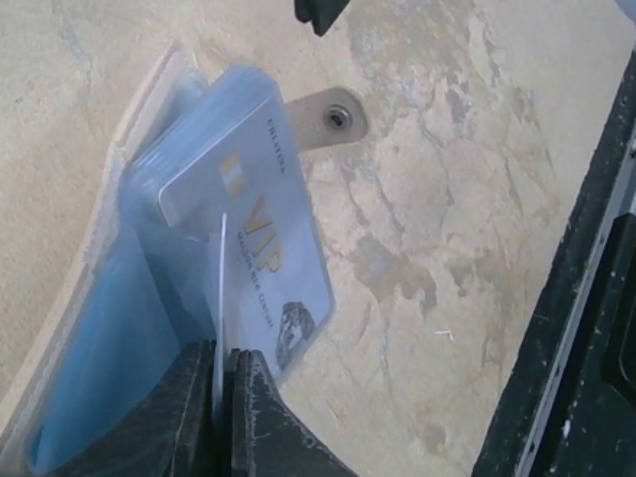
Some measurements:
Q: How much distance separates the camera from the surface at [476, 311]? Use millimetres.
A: 300
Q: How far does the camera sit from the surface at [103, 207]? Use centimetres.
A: 20.2
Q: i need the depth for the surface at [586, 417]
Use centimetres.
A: 31.2
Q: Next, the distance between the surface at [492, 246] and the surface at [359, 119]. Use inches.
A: 3.7
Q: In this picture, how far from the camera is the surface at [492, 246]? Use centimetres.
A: 32.5
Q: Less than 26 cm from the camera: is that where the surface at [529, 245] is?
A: no
